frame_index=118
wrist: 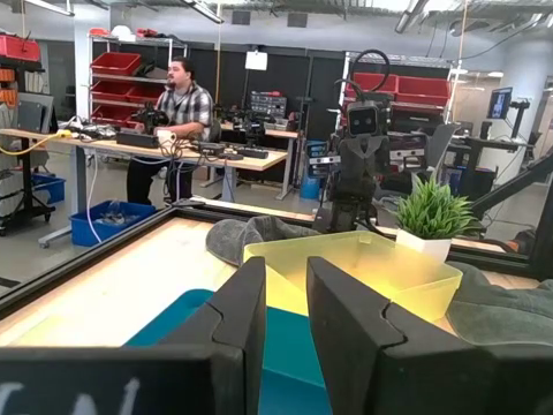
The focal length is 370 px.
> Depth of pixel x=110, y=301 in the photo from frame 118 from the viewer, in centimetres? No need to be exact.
About 48 cm
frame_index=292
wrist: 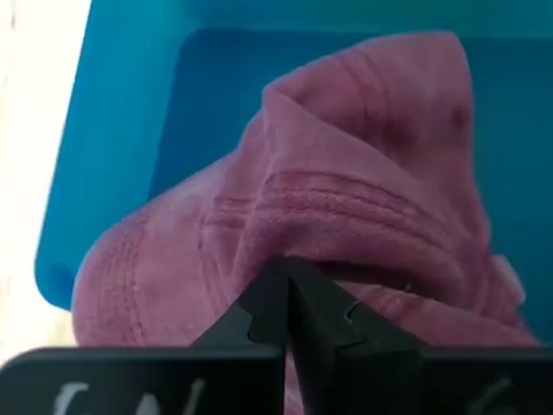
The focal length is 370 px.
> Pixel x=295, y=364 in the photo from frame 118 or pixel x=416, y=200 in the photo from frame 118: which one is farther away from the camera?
Pixel x=416, y=200 in the photo from frame 118
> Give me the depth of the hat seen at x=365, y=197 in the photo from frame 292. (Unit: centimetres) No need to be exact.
About 12 cm
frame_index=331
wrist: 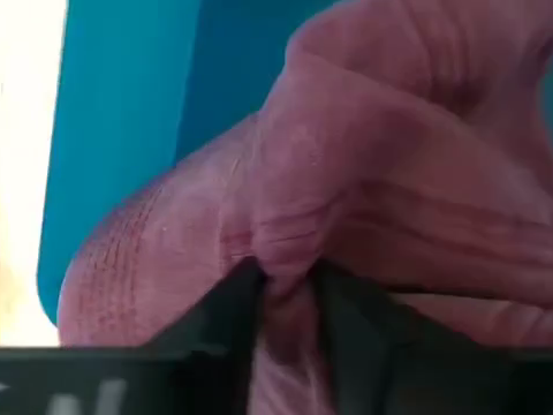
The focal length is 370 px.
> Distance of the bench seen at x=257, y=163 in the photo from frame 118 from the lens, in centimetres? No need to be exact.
About 231 cm
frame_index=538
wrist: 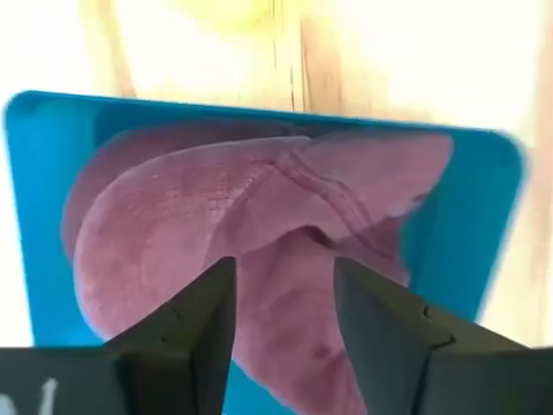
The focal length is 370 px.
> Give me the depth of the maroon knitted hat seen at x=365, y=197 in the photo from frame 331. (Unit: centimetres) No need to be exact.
About 11 cm
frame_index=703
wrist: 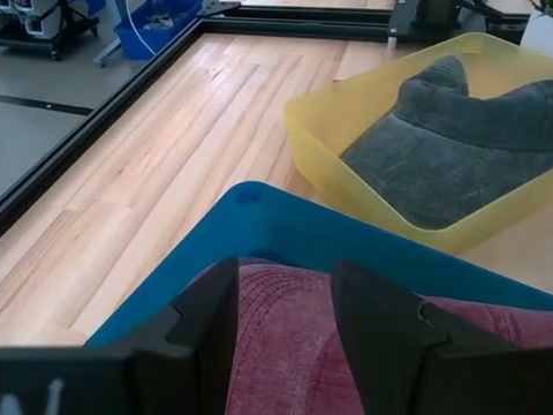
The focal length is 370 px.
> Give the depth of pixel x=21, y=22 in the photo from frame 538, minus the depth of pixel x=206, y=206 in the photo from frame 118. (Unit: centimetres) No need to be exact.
-69 cm
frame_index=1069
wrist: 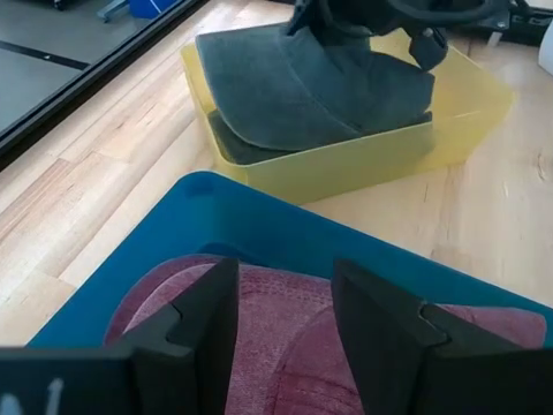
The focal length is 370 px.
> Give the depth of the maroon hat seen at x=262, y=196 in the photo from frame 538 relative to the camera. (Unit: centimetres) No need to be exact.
About 19 cm
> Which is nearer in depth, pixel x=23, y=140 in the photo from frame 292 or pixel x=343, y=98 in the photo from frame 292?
Pixel x=343, y=98 in the photo from frame 292
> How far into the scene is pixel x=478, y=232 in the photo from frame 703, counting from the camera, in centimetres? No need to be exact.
About 30 cm
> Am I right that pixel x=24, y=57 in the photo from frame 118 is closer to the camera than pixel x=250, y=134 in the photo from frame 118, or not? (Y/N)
Y
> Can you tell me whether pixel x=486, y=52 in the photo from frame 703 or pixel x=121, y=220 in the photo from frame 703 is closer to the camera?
Pixel x=121, y=220 in the photo from frame 703
